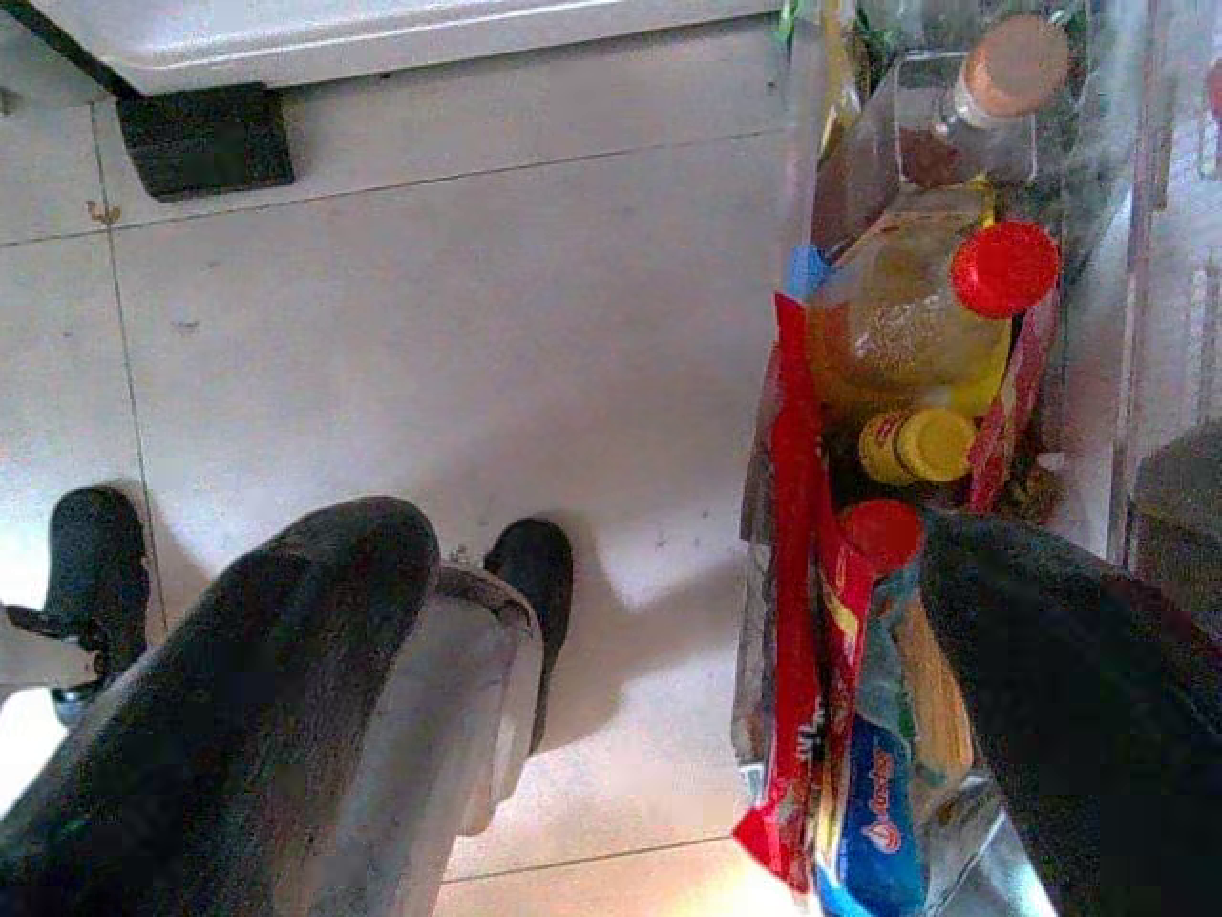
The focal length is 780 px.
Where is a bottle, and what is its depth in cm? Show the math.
Position in the image: (905, 447)
Opposite edges: (917, 411), (917, 482)
Apparent size = 482 - 411 = 71 px
Physical size: about 2.6 cm
Depth = focal length * physical size / apparent size = 780 * 2.6 / 71 = 28.6 cm
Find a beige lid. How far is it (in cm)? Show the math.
Position in the image: (1016, 67)
Opposite edges: (985, 37), (1049, 94)
Apparent size = sqrt((1049 - 985)^2 + (94 - 37)^2) = 86 px
Physical size: about 2.6 cm
Depth = focal length * physical size / apparent size = 780 * 2.6 / 86 = 23.6 cm
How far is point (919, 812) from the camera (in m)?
0.275
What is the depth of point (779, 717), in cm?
27.6
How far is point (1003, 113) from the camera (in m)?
0.237
